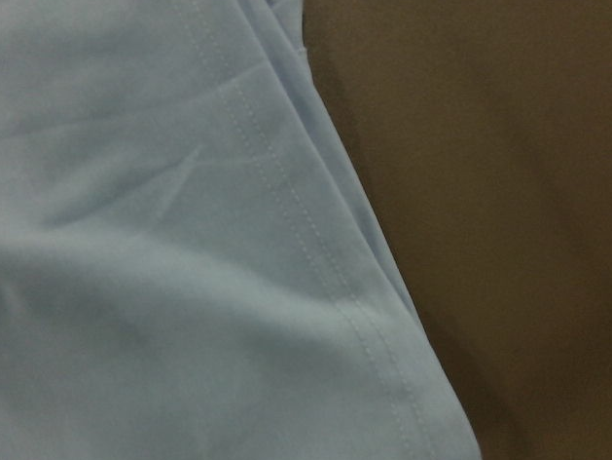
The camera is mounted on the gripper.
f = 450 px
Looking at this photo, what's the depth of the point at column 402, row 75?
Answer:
15.5 cm
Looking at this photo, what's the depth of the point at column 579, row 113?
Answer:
15.2 cm
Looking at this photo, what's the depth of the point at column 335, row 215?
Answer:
15.2 cm
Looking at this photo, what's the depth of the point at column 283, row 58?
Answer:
15.5 cm
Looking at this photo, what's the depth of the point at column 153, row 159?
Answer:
15.5 cm
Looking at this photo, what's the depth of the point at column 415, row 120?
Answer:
15.4 cm
